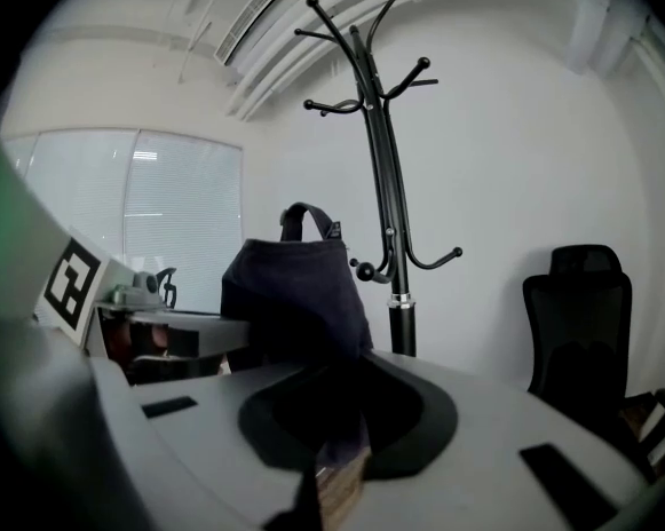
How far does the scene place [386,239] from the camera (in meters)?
0.271

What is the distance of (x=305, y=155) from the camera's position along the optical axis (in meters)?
1.334

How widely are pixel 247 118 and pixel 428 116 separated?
196.2 centimetres

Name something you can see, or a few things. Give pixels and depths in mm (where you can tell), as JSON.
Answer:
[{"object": "bag", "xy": [294, 287]}, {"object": "stand", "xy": [386, 166], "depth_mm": 266}]

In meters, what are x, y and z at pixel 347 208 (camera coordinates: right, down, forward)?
(0.095, -0.376, 1.106)

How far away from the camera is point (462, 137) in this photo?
1.956 ft

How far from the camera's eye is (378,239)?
3.230 feet

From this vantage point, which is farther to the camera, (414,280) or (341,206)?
(341,206)

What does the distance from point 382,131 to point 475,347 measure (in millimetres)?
996

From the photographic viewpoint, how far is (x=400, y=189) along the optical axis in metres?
0.272

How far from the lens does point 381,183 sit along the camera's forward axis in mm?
274

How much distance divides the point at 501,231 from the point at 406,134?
0.721m

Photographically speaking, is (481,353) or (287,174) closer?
(481,353)

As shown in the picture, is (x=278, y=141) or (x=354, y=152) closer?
(x=354, y=152)

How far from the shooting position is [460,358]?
703 mm

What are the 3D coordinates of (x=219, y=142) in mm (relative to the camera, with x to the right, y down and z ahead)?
(-1223, -1282, 1438)

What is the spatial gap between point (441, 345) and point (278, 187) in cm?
181.5

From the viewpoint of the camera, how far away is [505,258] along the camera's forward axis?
1.828 ft
